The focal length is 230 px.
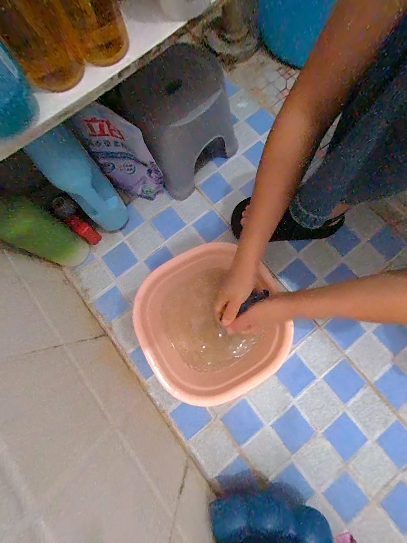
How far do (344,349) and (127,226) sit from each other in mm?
587

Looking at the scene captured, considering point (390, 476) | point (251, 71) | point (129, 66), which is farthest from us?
point (251, 71)

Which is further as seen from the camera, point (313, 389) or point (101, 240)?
point (101, 240)

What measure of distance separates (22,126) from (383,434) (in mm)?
787

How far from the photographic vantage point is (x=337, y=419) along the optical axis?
1.560ft

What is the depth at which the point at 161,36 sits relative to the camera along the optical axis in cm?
26.5

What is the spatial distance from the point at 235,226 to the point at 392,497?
0.63 m

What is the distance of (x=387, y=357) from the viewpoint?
494 mm

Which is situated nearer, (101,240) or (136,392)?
(136,392)

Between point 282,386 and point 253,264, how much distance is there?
0.912ft

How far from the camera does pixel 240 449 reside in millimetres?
474

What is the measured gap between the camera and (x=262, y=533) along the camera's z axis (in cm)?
36.3

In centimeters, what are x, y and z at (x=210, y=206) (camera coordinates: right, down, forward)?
(1.9, -16.7, 58.1)

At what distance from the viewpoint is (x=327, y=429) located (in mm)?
472

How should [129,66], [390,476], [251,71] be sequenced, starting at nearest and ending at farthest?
[129,66] → [390,476] → [251,71]

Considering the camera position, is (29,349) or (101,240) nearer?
(29,349)

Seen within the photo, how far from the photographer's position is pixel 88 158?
0.48m

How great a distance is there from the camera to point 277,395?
49.5 centimetres

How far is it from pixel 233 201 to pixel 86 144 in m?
0.35

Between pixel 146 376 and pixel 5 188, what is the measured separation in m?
0.44

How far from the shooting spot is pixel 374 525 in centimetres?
42.7

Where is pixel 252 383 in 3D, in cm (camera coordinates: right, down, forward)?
(8.9, 20.2, 40.9)

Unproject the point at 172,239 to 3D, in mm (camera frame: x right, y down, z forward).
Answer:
(-76, -80, 569)
